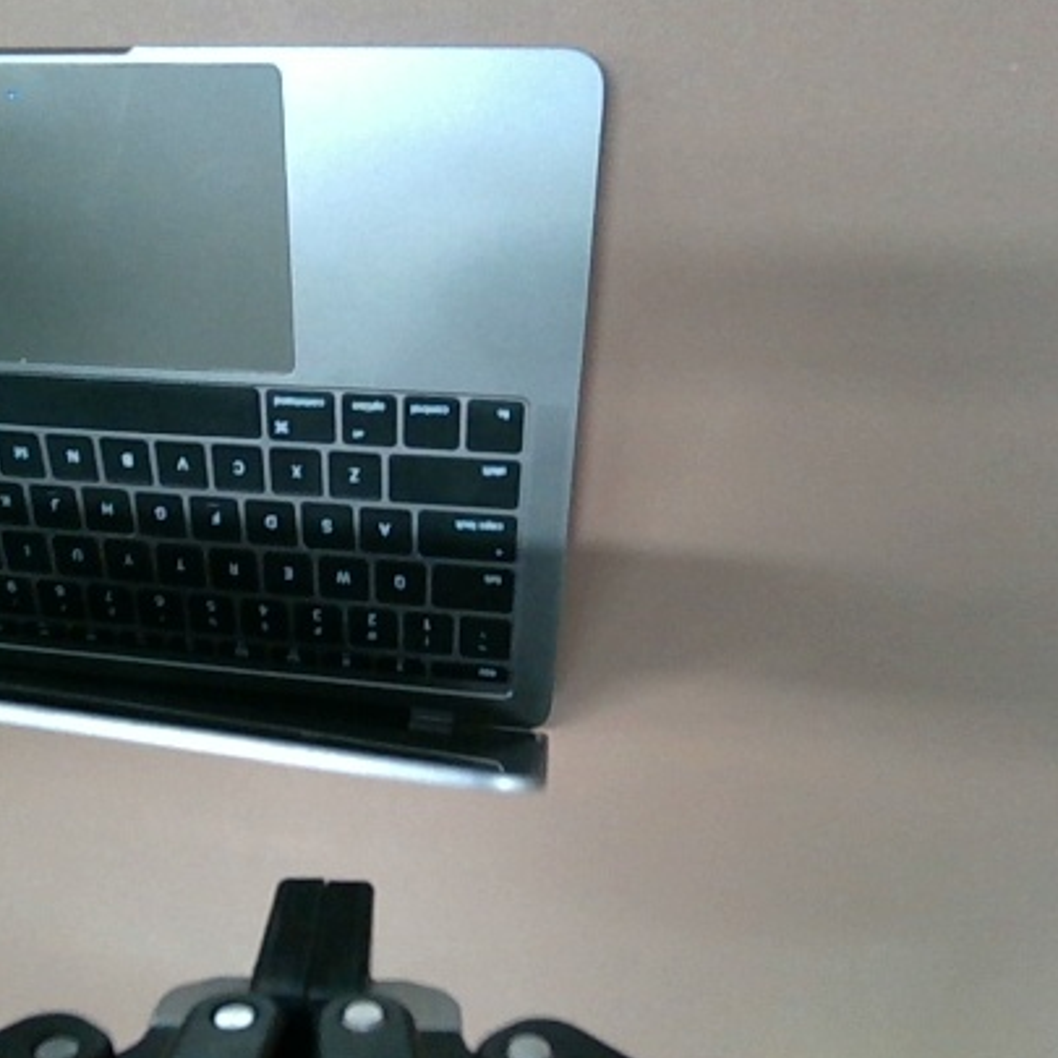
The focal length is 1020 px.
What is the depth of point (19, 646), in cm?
37.3
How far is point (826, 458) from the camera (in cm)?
29.6
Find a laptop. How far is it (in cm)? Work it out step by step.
Location: (137, 385)
Endpoints: (44, 704), (93, 50)
Size in pixels = sqrt((93 - 44)^2 + (704 - 50)^2) = 656 px
Real size ≈ 21.8 cm
Depth = focal length * real size / size in pixels = 1020 * 21.8 / 656 = 33.9 cm
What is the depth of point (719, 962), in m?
0.395
